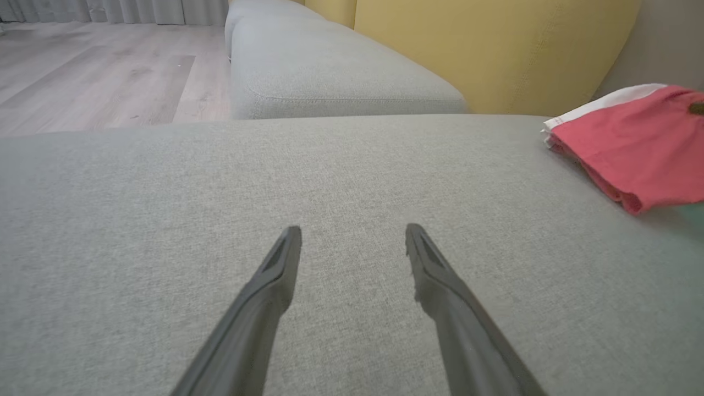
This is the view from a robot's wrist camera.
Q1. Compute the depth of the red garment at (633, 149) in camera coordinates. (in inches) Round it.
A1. Roughly 11 in

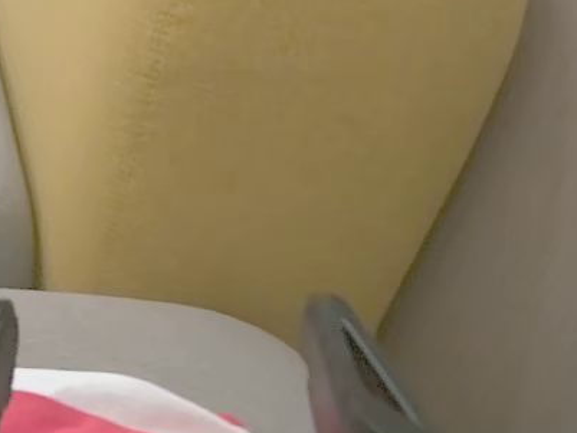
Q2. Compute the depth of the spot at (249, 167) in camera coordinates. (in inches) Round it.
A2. Roughly 21 in

